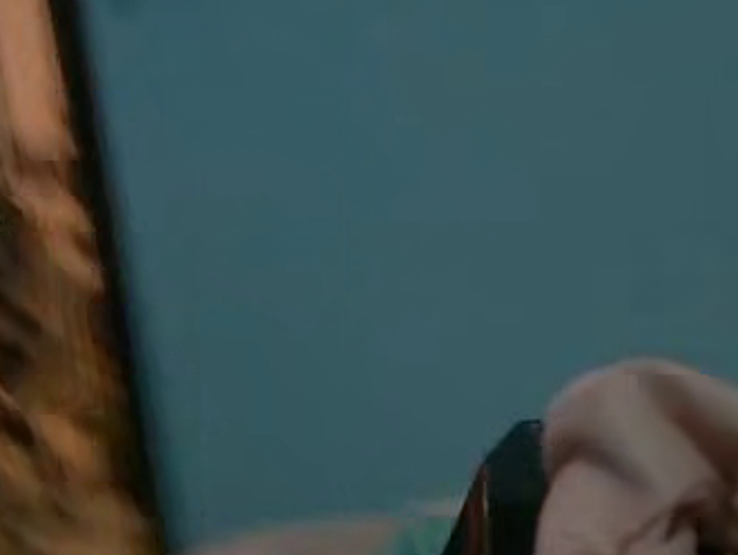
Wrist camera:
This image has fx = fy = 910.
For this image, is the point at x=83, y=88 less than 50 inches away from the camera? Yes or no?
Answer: yes
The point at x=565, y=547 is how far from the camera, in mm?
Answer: Close to 67 millimetres.
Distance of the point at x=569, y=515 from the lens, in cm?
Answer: About 6.9 centimetres.
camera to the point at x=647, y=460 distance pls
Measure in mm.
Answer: I'd estimate 68 millimetres.
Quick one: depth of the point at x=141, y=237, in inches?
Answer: Roughly 20.6 inches from the viewpoint.
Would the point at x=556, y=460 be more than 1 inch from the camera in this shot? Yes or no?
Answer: yes
